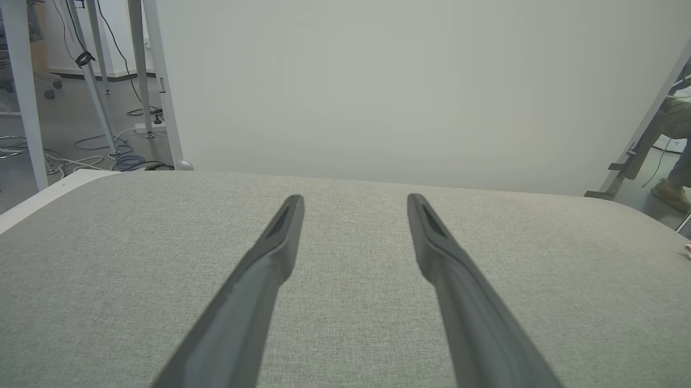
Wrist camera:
Estimate the camera's range to the spot at (x=439, y=357).
A. 21.0 cm B. 101.4 cm C. 222.7 cm D. 46.2 cm
A
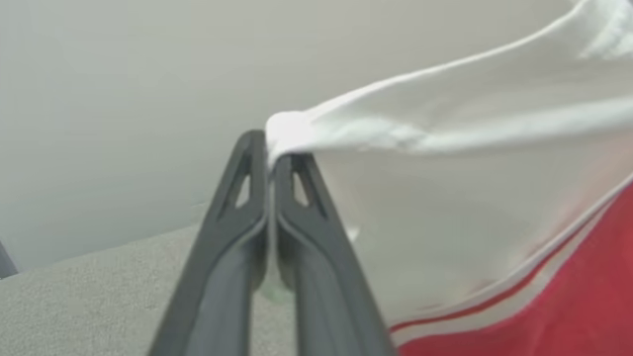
Estimate the camera's range to the spot at (x=56, y=291).
A. 74.2 cm B. 116.3 cm C. 47.4 cm D. 30.2 cm
C
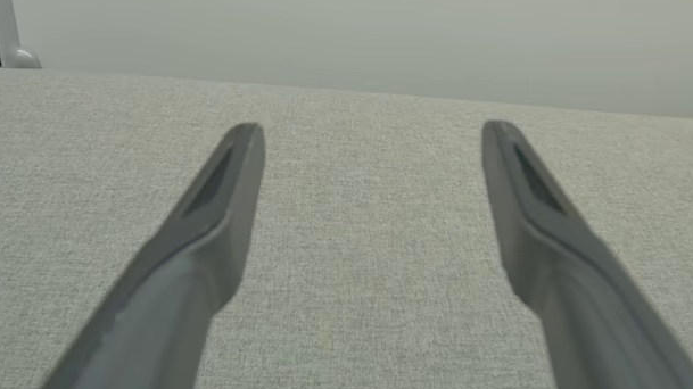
Estimate the camera's range to the spot at (x=422, y=358).
A. 25.9 cm B. 14.5 cm
A
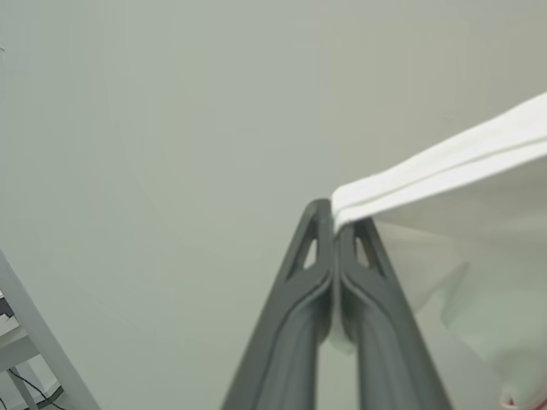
Estimate the camera's range to the spot at (x=201, y=118).
A. 38.1 cm B. 74.9 cm
A
